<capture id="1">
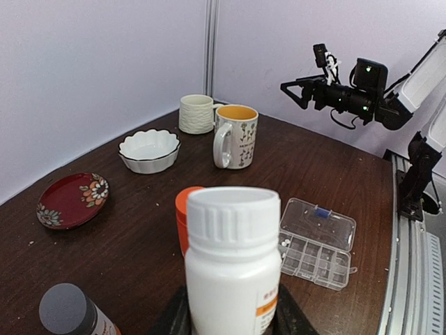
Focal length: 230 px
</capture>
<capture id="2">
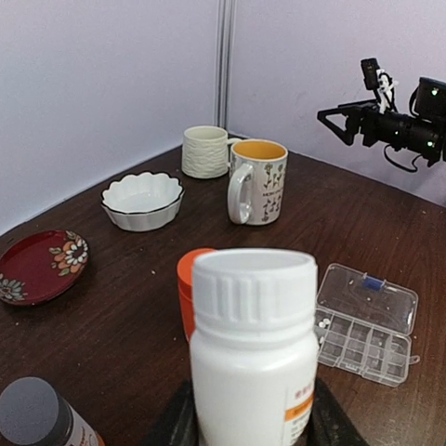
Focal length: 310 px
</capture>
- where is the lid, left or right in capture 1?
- right
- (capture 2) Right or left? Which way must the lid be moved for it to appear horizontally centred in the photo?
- left
